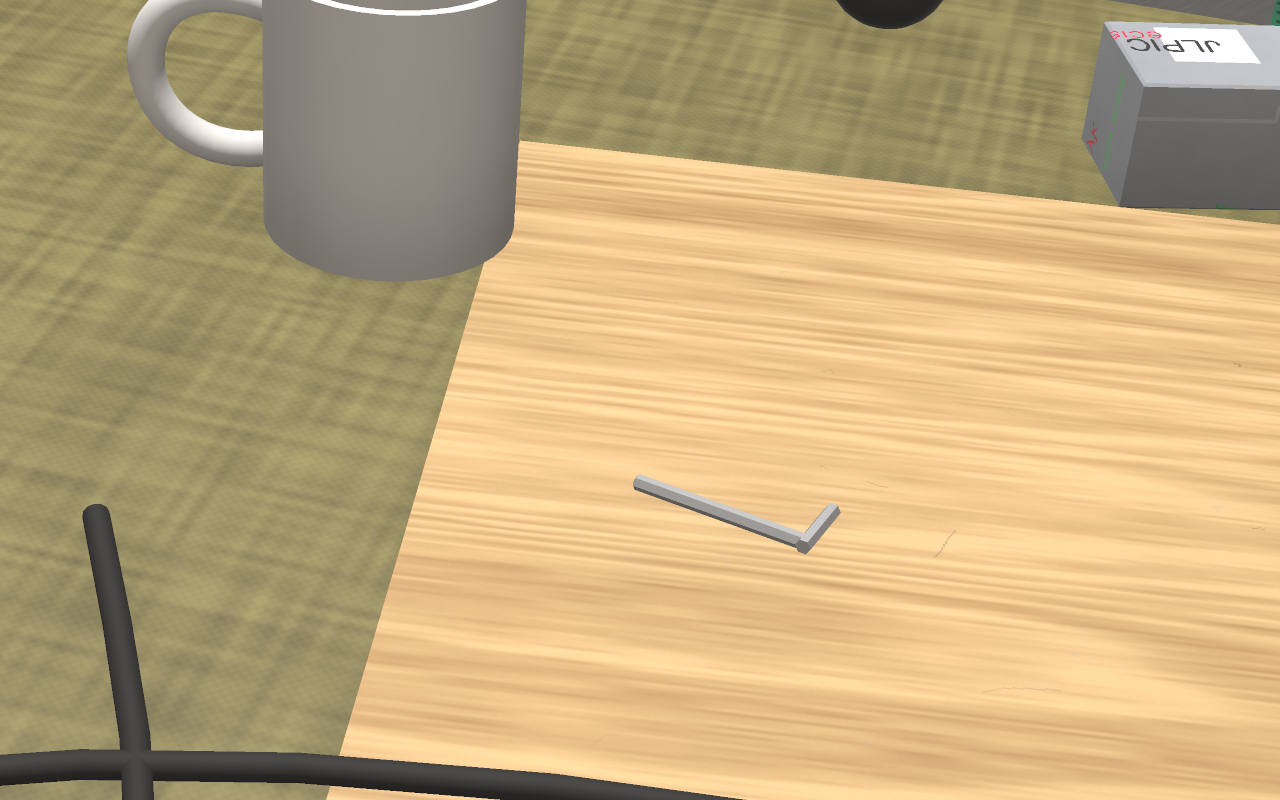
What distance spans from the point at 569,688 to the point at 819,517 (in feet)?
0.281

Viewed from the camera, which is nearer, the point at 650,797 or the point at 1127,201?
the point at 650,797

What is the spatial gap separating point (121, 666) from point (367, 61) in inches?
7.36

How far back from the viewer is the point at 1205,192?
73.4 cm

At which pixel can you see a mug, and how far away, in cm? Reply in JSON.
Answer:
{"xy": [366, 127], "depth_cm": 64.1}

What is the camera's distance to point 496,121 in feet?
2.156

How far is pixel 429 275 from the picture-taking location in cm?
66.8

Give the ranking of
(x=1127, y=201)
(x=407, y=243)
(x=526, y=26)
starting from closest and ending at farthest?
(x=407, y=243)
(x=1127, y=201)
(x=526, y=26)

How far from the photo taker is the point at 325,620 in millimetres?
544

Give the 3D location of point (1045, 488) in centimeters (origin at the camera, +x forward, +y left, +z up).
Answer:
(60.7, -9.9, -2.2)

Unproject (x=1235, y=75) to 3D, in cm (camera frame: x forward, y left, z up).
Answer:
(72.2, -17.3, 9.4)

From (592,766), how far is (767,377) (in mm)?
160

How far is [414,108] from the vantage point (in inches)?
25.16

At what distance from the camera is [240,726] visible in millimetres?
512

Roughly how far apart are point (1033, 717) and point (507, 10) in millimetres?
233

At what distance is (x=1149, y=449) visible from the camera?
625 mm

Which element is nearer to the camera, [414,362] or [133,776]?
[133,776]

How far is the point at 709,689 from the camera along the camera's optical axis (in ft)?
1.746
